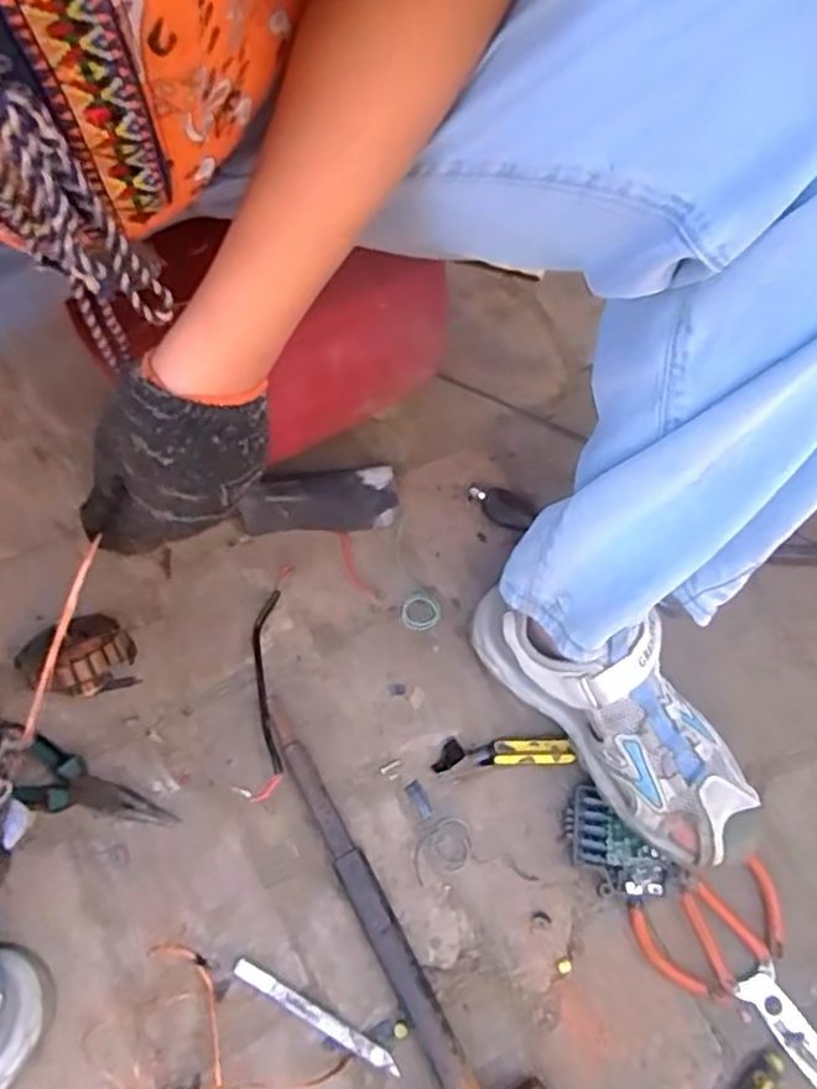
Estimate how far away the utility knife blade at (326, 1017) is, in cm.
53.2
